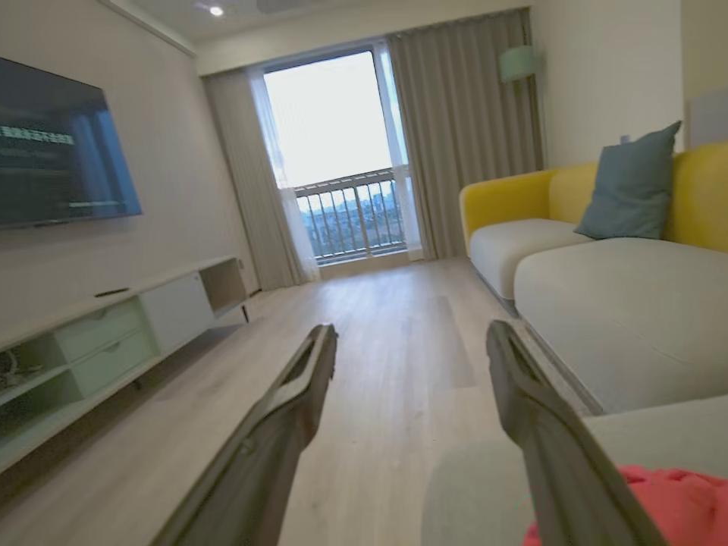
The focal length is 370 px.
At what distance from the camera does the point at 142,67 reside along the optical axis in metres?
2.739

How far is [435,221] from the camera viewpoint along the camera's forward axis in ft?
12.317

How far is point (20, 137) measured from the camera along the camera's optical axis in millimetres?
1704

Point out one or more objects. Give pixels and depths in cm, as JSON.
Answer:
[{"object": "TV cabinet", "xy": [76, 342], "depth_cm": 152.6}]

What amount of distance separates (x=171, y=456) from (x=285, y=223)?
107.60 inches

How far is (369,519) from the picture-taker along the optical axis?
868 mm

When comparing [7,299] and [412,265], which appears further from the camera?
[412,265]

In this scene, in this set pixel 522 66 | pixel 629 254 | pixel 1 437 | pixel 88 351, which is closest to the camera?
pixel 629 254

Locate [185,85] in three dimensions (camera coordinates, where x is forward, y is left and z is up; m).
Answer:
(3.264, 1.472, 1.557)

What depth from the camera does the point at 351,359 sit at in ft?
5.886

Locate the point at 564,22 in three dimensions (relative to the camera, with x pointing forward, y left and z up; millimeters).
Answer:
(2657, -1512, 1906)

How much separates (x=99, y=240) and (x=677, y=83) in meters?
3.055

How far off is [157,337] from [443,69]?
10.494ft

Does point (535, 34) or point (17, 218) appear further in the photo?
point (535, 34)

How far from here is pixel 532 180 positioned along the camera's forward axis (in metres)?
2.660

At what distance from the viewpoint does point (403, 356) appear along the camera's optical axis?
1695 millimetres

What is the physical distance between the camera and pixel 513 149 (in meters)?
3.564

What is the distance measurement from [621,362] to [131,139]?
286.9cm
